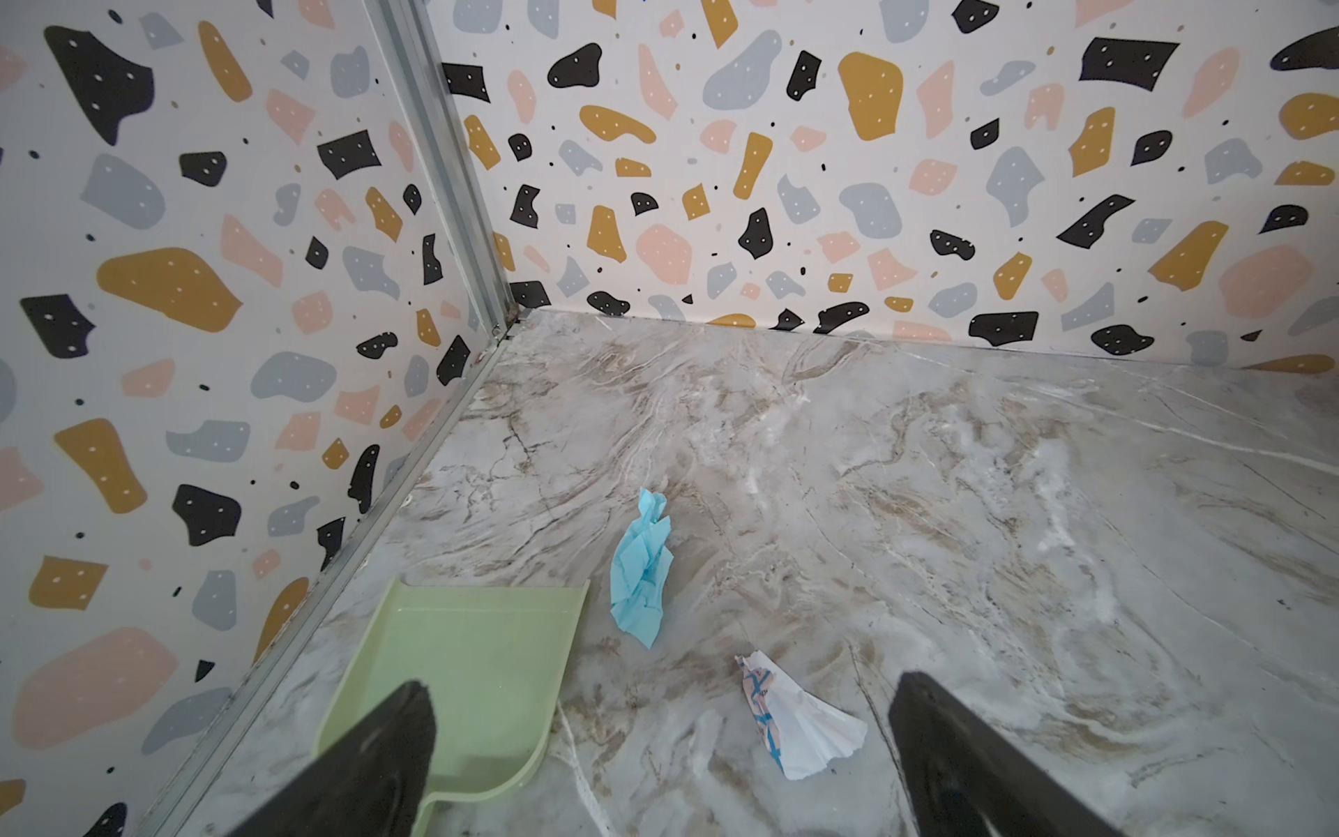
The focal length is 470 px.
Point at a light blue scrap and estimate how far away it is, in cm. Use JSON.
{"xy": [639, 570], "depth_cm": 29.6}
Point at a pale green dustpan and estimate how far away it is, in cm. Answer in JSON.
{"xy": [481, 643], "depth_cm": 28.6}
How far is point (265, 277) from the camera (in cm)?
31.5
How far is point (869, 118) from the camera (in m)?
0.366
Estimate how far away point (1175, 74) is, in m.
0.317
